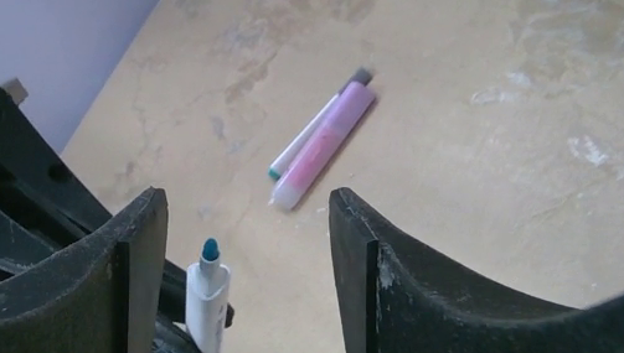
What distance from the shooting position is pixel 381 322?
93mm

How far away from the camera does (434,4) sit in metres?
0.45

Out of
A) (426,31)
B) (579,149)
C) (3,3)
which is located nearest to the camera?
(579,149)

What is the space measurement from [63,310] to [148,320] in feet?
0.18

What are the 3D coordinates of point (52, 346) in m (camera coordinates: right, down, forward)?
(-0.031, 0.020, 0.063)

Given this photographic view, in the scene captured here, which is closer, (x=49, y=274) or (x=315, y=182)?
(x=49, y=274)

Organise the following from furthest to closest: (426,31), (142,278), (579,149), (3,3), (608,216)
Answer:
(3,3), (426,31), (579,149), (608,216), (142,278)

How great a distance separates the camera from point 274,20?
1.870 feet

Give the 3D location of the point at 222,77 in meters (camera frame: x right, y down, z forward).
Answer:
(-0.100, -0.110, 0.583)

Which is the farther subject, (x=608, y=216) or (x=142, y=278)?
(x=608, y=216)

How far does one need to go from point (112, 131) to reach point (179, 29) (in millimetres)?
161

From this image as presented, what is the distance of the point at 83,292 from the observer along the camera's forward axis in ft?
0.25

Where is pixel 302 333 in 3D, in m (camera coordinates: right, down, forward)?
(-0.009, 0.114, 0.401)

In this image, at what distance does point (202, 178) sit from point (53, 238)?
35.1 centimetres

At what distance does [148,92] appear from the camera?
66.3 centimetres

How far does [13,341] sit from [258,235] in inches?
16.21

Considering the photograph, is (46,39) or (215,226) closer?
(215,226)

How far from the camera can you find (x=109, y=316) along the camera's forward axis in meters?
0.09

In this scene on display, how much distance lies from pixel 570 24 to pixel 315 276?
252 mm

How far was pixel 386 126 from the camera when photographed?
0.43m

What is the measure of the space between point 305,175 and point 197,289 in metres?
0.29

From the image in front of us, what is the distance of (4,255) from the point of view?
0.17m

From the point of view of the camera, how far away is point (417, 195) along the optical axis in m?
0.39
